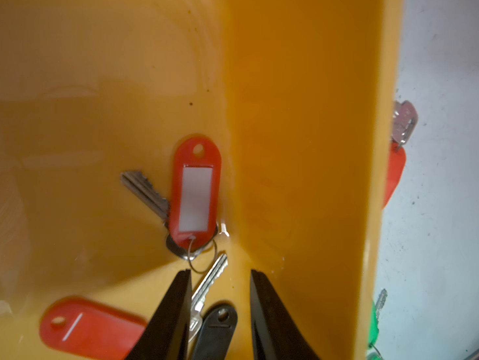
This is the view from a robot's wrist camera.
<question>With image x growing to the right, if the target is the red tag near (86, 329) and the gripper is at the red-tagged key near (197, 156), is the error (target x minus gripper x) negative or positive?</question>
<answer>negative</answer>
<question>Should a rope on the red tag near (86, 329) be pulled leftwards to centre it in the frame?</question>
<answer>no</answer>
